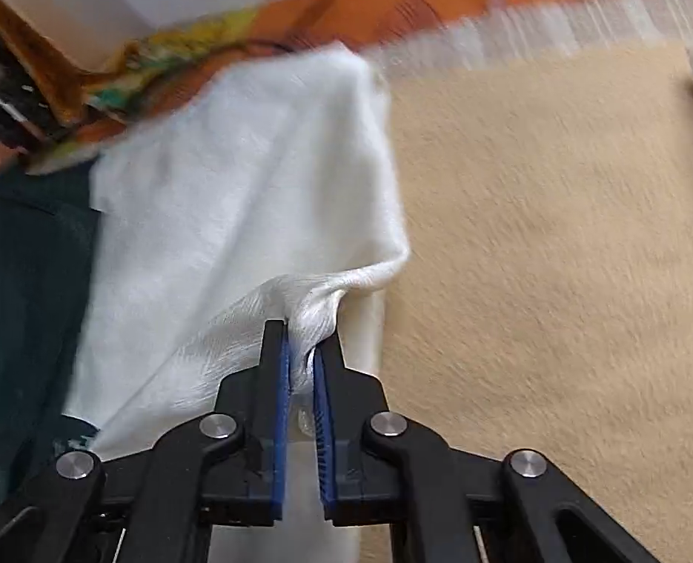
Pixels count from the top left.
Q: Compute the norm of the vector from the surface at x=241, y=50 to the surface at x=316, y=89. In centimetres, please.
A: 9 centimetres.
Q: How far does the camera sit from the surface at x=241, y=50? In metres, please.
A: 0.25 metres.
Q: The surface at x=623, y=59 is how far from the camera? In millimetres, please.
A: 156 millimetres.
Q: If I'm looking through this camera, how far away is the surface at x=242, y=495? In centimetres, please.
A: 7 centimetres.
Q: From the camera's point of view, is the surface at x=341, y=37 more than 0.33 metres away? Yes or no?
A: No.
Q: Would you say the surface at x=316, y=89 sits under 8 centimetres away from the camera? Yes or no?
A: No.
